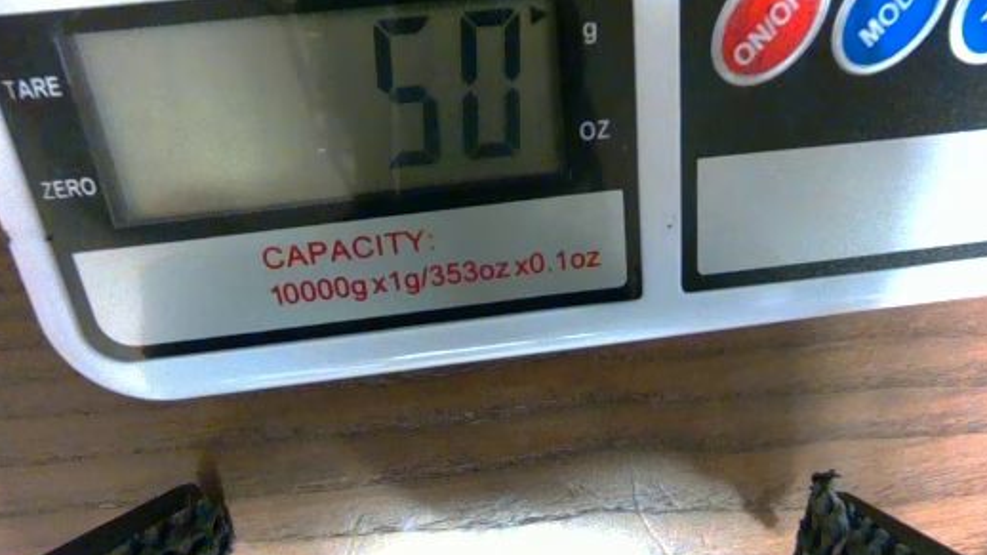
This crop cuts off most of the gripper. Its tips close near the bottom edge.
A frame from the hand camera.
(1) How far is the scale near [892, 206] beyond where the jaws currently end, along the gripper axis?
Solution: 7 millimeters
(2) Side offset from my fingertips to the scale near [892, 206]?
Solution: right: 50 millimeters
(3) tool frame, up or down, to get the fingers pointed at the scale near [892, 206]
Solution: up
